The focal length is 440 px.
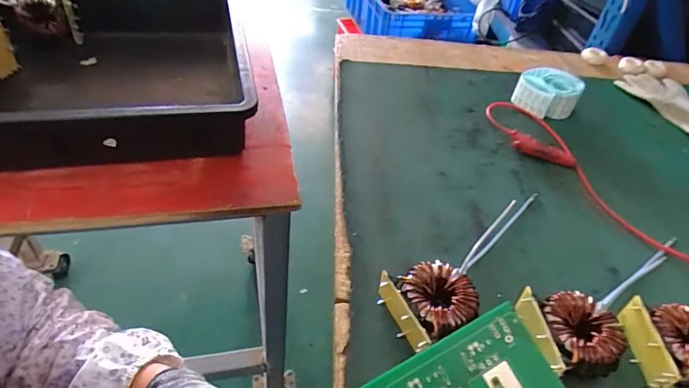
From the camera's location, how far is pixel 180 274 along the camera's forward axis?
47.18 inches

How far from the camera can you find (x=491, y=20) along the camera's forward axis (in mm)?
1567

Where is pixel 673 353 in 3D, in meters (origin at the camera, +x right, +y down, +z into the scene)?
(0.278, 0.135, 0.371)

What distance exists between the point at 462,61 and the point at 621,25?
40.9 cm

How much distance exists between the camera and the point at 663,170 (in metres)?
0.607

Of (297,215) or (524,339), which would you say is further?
(297,215)

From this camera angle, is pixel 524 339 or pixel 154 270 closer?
pixel 524 339

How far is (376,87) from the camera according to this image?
2.438ft

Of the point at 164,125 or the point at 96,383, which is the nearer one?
the point at 96,383

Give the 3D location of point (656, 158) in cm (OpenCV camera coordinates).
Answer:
(44.7, -5.1, 62.7)

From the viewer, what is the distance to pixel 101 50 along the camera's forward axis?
0.661 meters

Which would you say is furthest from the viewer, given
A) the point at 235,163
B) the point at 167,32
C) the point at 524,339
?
the point at 167,32

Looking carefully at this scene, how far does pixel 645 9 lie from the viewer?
91.8 centimetres

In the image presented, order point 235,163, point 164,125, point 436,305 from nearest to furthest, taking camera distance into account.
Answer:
point 436,305
point 164,125
point 235,163

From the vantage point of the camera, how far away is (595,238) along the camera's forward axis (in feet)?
1.672

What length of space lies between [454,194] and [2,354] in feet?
1.486

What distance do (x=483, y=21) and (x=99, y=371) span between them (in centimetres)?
165.1

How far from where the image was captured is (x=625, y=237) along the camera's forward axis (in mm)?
511

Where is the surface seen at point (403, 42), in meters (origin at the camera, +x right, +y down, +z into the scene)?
(0.113, -0.286, 0.830)

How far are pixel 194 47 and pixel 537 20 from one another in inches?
46.56

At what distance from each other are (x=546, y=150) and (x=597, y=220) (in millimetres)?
116

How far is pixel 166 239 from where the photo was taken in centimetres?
119.8

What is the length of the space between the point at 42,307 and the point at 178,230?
2.910 feet
